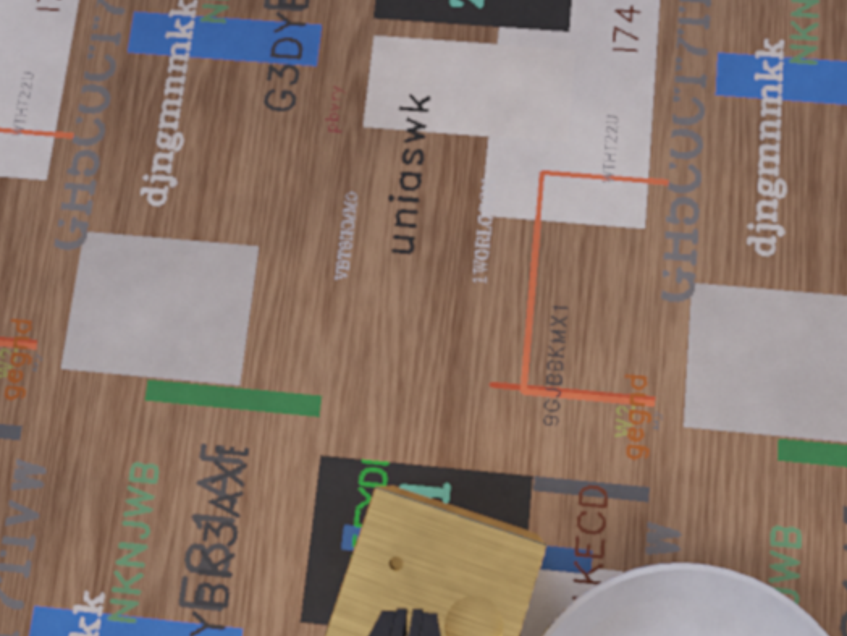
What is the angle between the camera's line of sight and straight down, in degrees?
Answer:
13
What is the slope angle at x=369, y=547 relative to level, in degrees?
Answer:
0
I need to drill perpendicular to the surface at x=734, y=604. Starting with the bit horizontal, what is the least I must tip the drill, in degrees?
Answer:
57
